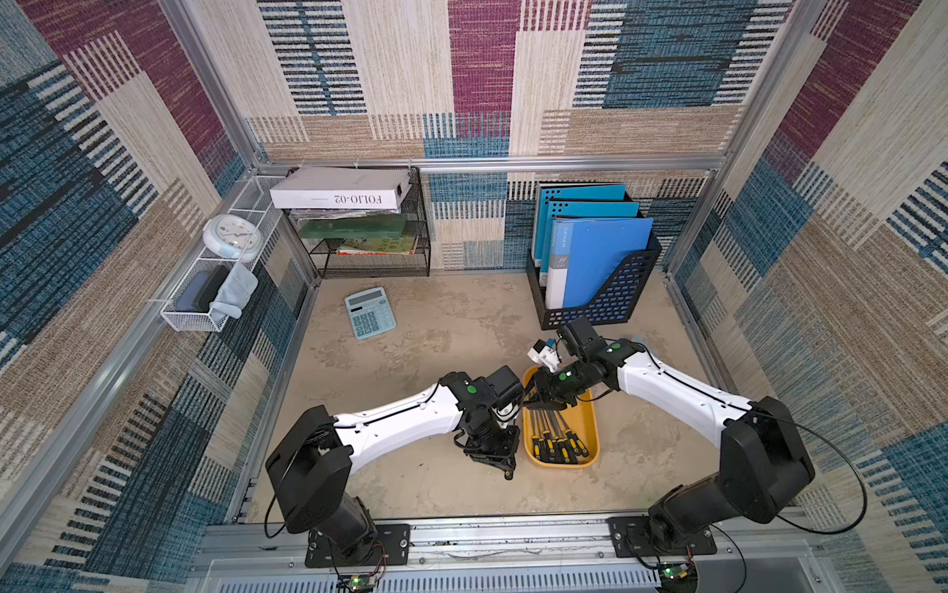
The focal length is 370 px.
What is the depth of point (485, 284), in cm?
120.5
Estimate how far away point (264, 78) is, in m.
0.80
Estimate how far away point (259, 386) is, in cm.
96.2
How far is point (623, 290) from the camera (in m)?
0.99
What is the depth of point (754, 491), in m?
0.44
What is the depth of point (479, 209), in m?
1.10
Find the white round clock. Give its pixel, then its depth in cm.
(233, 236), 76.3 cm
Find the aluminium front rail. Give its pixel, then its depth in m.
(747, 558), 0.729 m
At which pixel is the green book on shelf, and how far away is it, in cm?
(383, 226), 103.2 cm
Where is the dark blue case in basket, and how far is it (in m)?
(202, 287), 0.663 m
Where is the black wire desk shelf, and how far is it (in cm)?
(343, 218), 82.0 cm
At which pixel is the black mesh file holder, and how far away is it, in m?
(612, 299), 1.008 m
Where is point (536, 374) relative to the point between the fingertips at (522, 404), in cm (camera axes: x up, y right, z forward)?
7.2, 2.5, -4.1
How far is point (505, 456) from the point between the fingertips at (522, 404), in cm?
15.9
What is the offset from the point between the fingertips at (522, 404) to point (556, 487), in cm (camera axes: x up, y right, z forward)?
-18.8, 7.7, 1.8
